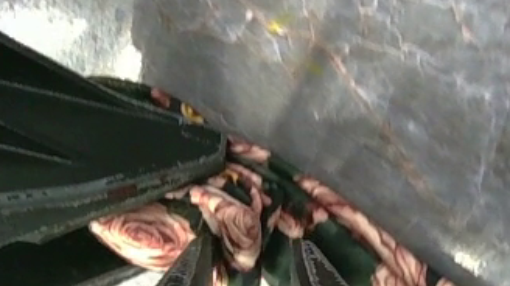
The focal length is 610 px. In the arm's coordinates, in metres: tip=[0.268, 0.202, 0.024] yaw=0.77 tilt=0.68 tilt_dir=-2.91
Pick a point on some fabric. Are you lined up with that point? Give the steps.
Fabric: pixel (258, 205)
Going straight down, the gripper lands at: (253, 253)
Offset right in the image ≈ -0.002 m
Offset up in the image ≈ 0.011 m
Image right, in the arm's axes = (cos(yaw), sin(yaw)) = (cos(0.77), sin(0.77)) = (0.718, 0.696)
Image up, in the arm's axes = (-sin(yaw), cos(yaw)) = (-0.696, 0.718)
Move = offset right × image right + offset up × image up = -0.002 × (0.718, 0.696) + 0.011 × (-0.696, 0.718) = (-0.009, 0.007) m
Goal = tip + move = (0.268, 0.202) + (-0.009, 0.007) = (0.259, 0.209) m
Length of the move = √((-0.009)² + 0.007²) = 0.011 m
Lined up (within 0.02 m)? 0.011 < 0.02, so yes
